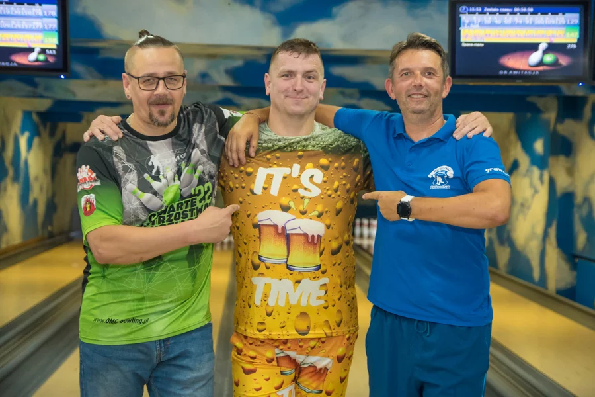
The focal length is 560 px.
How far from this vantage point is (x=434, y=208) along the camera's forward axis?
168 centimetres

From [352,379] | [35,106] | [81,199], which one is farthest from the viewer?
[35,106]

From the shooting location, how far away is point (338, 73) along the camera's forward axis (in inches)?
227

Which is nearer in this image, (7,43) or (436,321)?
(436,321)

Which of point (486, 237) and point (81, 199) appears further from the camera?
point (486, 237)

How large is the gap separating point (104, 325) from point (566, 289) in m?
5.68

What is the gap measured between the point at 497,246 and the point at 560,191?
1836 millimetres

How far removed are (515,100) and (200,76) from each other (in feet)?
11.5

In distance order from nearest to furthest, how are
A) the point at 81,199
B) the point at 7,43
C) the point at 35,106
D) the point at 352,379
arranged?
the point at 81,199 → the point at 352,379 → the point at 7,43 → the point at 35,106

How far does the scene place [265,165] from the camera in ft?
6.64

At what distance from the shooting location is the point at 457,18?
15.6ft

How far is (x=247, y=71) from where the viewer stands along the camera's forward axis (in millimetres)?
5734

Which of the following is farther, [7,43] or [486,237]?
[486,237]

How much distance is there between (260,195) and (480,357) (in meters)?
0.91

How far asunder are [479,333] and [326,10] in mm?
4446

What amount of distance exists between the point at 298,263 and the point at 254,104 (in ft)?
15.7

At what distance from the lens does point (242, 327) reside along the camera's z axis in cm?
199

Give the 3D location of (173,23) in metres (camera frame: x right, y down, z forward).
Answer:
(-1.22, -1.72, 5.52)

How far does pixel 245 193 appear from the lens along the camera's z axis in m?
2.01

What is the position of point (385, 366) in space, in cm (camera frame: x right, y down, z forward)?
(29, 56, 188)

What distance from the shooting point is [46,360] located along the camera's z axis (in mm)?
3936

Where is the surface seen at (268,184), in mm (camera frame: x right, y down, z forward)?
(-105, -48, 2004)

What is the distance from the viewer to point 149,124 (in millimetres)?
1812
